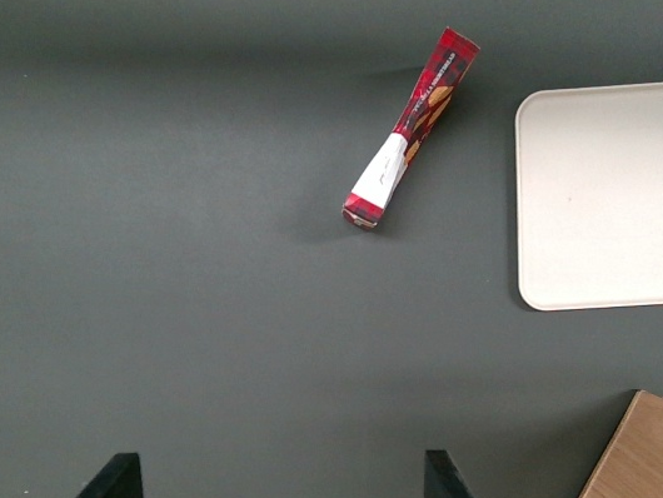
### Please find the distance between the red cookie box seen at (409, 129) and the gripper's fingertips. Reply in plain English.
The distance from the fingertips to the red cookie box seen at (409, 129) is 41.1 cm.

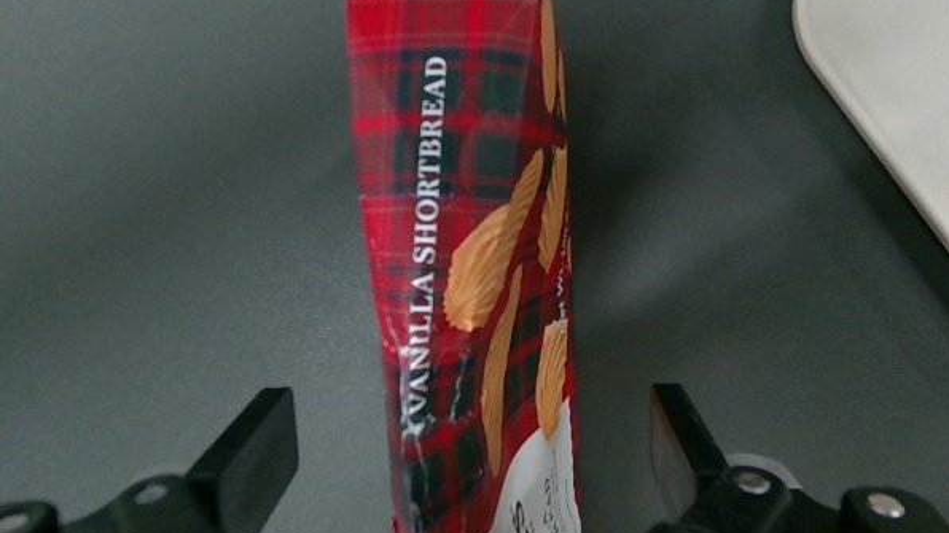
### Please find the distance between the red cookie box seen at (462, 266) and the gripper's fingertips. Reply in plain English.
The distance from the fingertips to the red cookie box seen at (462, 266) is 6.1 cm.

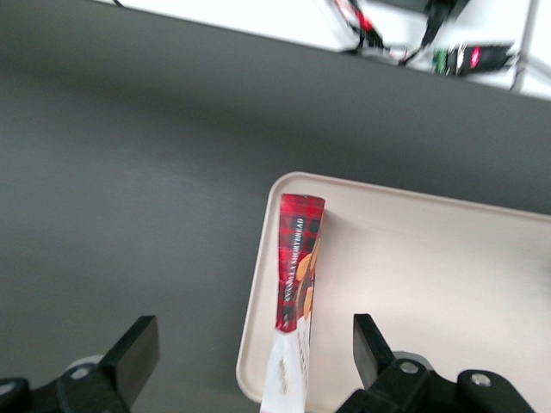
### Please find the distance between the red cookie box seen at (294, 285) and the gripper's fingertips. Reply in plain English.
The distance from the fingertips to the red cookie box seen at (294, 285) is 13.0 cm.

